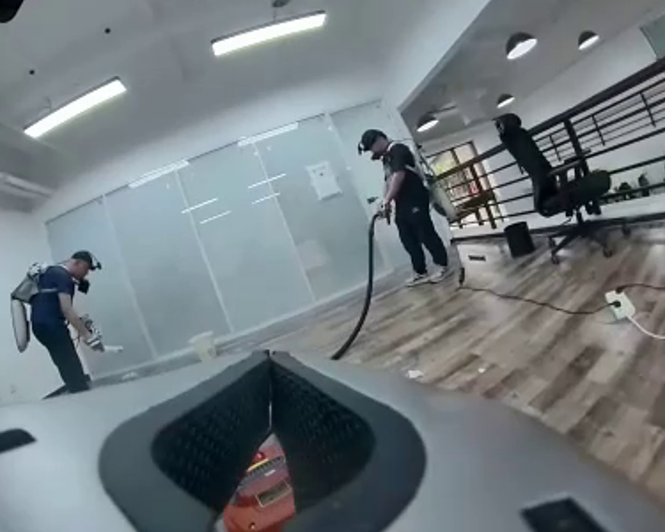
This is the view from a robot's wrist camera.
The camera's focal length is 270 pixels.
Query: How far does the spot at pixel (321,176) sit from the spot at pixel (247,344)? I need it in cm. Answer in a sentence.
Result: The Euclidean distance from the spot at pixel (247,344) to the spot at pixel (321,176) measures 231.3 cm.
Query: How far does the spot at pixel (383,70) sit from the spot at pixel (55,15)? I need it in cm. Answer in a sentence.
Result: The Euclidean distance from the spot at pixel (55,15) to the spot at pixel (383,70) measures 435.3 cm.
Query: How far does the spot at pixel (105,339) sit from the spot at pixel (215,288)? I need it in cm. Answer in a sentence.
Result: The Euclidean distance from the spot at pixel (215,288) to the spot at pixel (105,339) measures 182.2 cm.
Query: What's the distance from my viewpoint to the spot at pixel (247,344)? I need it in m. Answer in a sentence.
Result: In this image, the depth of the spot at pixel (247,344) is roughly 2.855 m.
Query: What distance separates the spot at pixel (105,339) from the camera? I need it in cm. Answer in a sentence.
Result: Seen from the camera, the spot at pixel (105,339) lies at a depth of 285.1 cm.
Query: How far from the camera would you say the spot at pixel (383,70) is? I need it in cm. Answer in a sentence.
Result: Measured from the camera, the spot at pixel (383,70) is 349.9 cm away.
